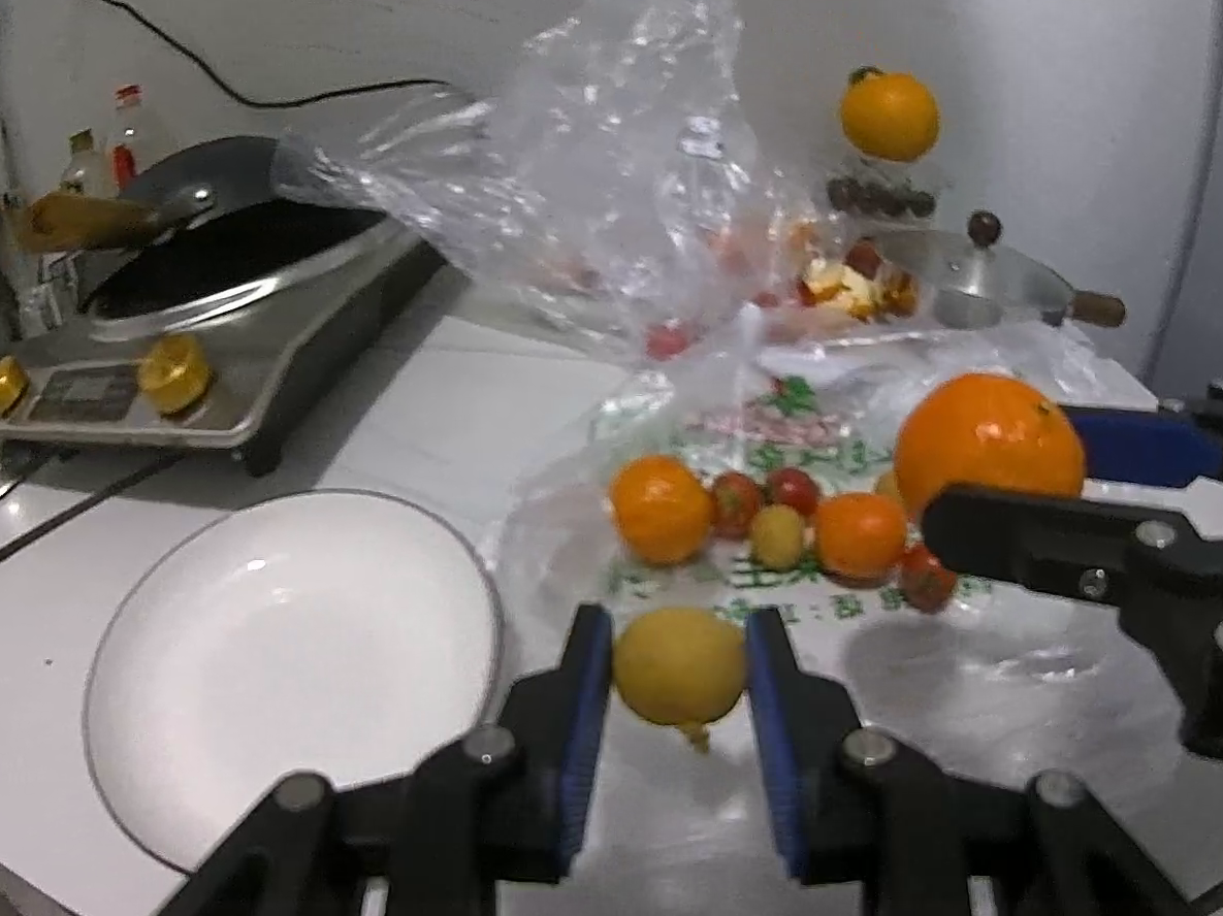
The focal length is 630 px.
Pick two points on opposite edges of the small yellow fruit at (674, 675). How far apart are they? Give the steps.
Real size ≈ 2.5 cm
Opposite edges: (649, 723), (709, 610)
Size in pixels = √((709 - 649)² + (723 - 610)²) = 128 px
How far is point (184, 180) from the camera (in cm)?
35.5
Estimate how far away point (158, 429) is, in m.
0.24
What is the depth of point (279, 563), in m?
0.24
